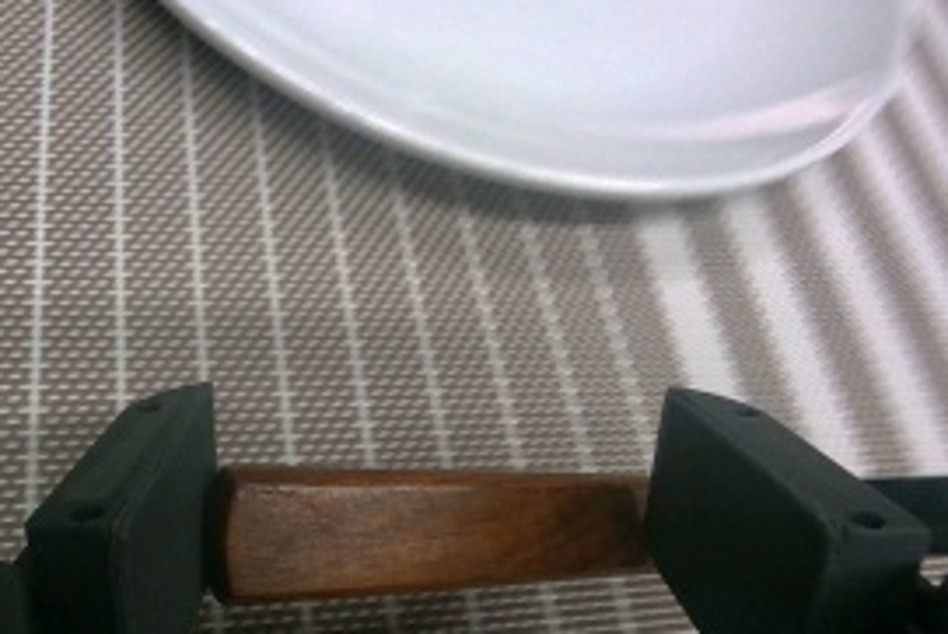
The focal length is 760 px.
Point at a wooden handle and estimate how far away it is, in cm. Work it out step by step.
Position in the image: (334, 530)
Edges: (430, 474), (430, 590)
Span in pixels = 590 - 474 = 116 px
Real span: about 1.6 cm
Distance = focal length * real span / span in pixels = 760 * 1.6 / 116 = 10.5 cm
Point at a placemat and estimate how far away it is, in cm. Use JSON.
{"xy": [85, 232], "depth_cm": 12.8}
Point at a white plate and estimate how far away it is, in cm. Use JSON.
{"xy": [610, 96], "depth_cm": 16.6}
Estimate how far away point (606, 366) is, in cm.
14.0
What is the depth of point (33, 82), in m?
0.14
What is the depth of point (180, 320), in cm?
12.5
